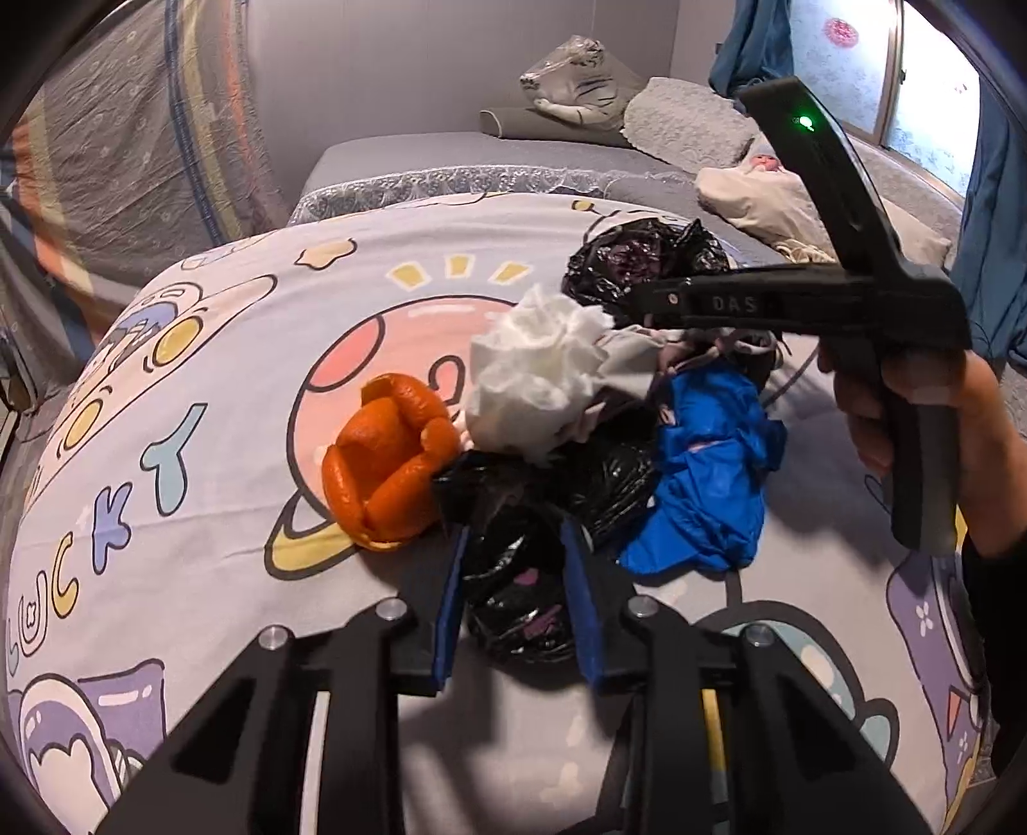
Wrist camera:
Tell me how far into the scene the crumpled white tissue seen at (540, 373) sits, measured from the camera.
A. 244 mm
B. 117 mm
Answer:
B. 117 mm
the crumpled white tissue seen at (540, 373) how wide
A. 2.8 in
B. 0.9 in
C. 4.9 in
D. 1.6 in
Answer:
D. 1.6 in
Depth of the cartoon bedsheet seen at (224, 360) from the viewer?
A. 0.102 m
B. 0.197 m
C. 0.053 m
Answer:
B. 0.197 m
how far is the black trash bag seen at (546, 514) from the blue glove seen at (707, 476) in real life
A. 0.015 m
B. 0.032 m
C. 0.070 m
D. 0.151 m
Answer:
C. 0.070 m
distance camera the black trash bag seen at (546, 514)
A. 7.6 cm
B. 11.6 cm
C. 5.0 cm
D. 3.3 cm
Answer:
B. 11.6 cm
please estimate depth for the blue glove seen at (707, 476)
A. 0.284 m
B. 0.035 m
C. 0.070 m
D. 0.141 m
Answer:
D. 0.141 m
